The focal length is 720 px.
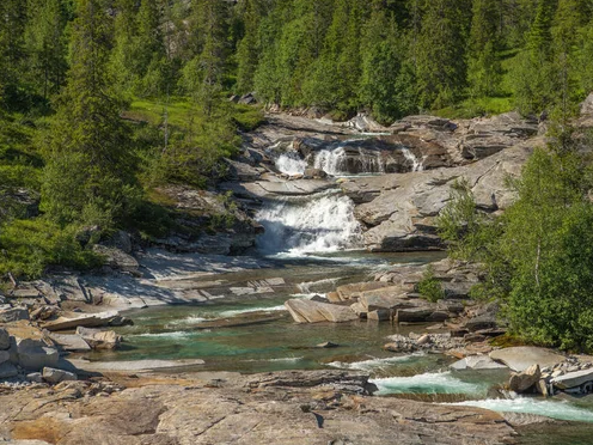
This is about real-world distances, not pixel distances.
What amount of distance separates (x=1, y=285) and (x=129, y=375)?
57.9 ft

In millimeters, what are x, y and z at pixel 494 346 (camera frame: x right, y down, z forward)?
(8694, 5438, 31294)

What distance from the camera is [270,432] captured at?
18.0m

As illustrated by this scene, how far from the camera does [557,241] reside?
31.1m

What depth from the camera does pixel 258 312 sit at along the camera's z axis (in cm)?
3959

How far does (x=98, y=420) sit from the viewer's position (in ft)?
60.6

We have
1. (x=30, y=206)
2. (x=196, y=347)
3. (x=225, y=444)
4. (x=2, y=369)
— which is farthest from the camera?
(x=30, y=206)

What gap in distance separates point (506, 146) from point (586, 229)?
156 ft

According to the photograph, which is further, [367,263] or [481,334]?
[367,263]

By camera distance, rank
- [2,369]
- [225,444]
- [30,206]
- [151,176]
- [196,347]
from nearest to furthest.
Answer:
[225,444] → [2,369] → [196,347] → [30,206] → [151,176]

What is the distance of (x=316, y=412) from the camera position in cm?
2008

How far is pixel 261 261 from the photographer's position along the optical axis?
55537 millimetres

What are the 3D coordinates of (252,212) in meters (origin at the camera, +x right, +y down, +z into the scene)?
(-4.03, -0.94, 66.40)

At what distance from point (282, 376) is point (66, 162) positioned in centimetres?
3336

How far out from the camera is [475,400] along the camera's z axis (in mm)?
24544

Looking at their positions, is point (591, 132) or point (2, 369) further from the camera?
point (591, 132)

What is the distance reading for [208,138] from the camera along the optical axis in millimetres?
71170

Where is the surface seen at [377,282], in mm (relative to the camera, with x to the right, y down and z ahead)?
(4878, 3648, 43214)

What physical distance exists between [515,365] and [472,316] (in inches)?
305

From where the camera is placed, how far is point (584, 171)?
144 ft

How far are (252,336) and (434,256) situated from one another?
2513cm

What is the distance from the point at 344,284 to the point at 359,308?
7.60 meters

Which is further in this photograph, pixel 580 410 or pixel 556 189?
pixel 556 189
